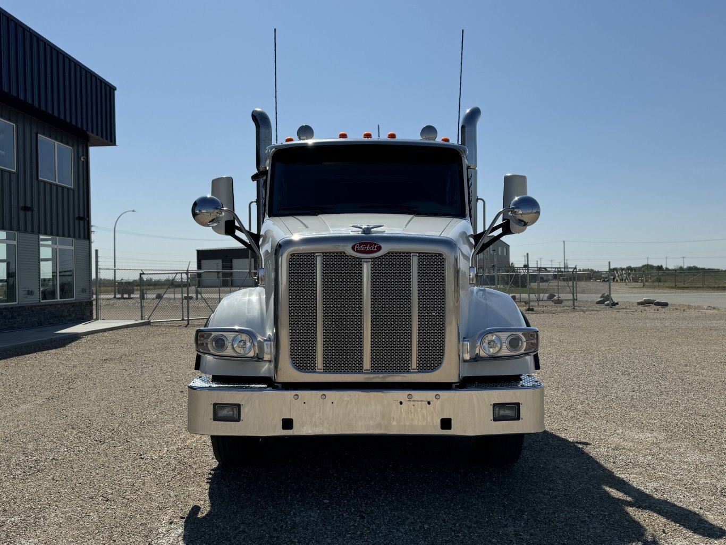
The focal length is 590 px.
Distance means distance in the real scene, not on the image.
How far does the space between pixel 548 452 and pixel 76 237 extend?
17.3 m

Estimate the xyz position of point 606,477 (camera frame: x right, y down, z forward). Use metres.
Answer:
(1.77, 1.49, 4.26)

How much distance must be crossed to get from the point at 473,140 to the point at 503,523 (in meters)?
3.47

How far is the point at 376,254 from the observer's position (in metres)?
3.72

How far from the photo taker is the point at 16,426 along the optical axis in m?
5.84

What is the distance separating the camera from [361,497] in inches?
152

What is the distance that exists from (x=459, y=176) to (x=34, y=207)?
15.0 m

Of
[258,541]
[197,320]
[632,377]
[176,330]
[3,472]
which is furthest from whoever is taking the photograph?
[197,320]

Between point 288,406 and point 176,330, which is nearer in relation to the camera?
point 288,406

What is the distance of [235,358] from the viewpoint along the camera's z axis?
3.84 metres

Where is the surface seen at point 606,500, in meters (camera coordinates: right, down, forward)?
(1.59, 1.49, 3.83)

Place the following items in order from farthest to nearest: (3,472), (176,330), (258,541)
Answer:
(176,330), (3,472), (258,541)

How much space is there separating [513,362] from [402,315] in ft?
2.67

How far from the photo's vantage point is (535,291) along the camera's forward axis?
34812 mm

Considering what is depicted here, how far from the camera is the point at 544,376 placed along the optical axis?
27.9 feet

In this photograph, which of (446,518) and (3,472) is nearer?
(446,518)

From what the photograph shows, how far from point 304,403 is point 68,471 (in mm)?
2171

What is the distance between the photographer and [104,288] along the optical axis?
55.9 meters

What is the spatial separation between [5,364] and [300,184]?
25.5 ft

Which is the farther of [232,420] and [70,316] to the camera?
[70,316]

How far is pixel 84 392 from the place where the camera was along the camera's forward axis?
24.6ft

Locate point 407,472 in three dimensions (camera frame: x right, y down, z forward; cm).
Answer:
(33, 149, 435)

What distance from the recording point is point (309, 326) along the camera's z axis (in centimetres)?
375
